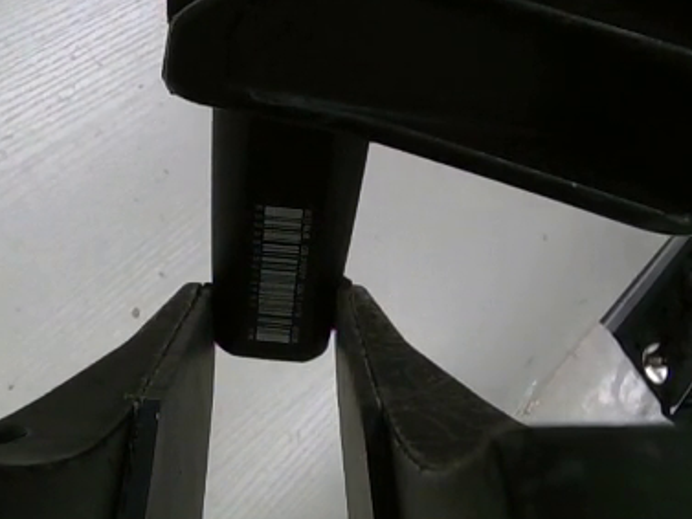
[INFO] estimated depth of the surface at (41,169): 0.362 m
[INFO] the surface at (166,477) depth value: 0.088 m
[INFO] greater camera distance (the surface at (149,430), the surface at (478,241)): the surface at (478,241)
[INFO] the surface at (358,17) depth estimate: 0.096 m
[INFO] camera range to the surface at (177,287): 0.388 m
